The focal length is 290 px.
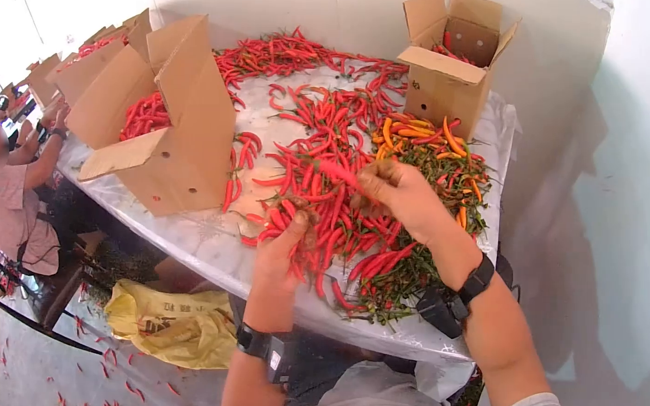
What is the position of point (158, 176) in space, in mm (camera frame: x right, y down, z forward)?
(-254, -38, 382)

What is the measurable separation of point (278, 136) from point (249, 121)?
10.2 cm

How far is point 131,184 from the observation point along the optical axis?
386 millimetres

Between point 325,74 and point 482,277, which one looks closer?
point 482,277

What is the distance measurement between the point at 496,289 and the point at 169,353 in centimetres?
105.4

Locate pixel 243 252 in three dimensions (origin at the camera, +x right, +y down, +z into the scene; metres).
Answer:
(-0.124, 0.077, 0.419)

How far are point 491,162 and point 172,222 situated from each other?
0.63 m

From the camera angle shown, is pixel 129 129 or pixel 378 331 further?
pixel 129 129

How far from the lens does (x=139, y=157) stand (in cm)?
27.2

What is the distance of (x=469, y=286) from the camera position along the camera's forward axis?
28.1cm

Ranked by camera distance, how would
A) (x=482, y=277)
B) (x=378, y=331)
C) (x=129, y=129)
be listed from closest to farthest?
(x=482, y=277) → (x=378, y=331) → (x=129, y=129)

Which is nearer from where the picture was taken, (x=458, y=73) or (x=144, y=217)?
(x=458, y=73)

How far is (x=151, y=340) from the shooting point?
2.878 ft

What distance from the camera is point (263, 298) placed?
0.32m

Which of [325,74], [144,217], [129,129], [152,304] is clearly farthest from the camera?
[152,304]

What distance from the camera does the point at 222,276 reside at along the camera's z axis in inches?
15.98

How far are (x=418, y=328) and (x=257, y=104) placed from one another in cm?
59.6

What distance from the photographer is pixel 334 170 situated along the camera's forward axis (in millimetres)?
328

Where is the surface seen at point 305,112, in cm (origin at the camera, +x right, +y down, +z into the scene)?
(-4.3, -20.1, 61.3)

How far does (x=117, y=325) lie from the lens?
2.415ft

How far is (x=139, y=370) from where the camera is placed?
86.9 cm

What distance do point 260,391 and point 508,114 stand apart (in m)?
0.83

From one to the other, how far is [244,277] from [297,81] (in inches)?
21.43
